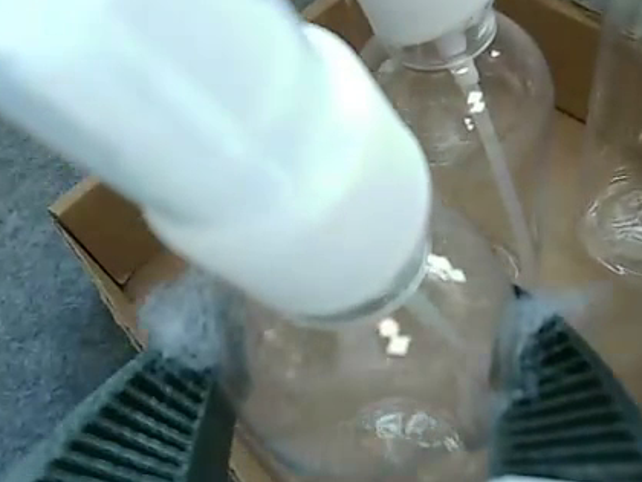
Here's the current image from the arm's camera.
Depth to the bottle at (356, 459), please. I need it in millimetres. A rough figure will do. Just the number.
107
please estimate depth for the box at (113, 244)
I need it in millimetres. A rough figure will do. Just the number.
223
Estimate depth: the point at (537, 390). I need it in millimetres. A rough figure will do. Just the number.
100
What's the camera depth reading for the point at (75, 366)? I need it in millimetres. A rough figure will do. Just the number.
225
Estimate how far from the lens the point at (387, 403) is. I need it in millimetres. A rough figure will do. Just the number.
102
Could you check if the point at (292, 190) is closer to the camera than 50mm?
no
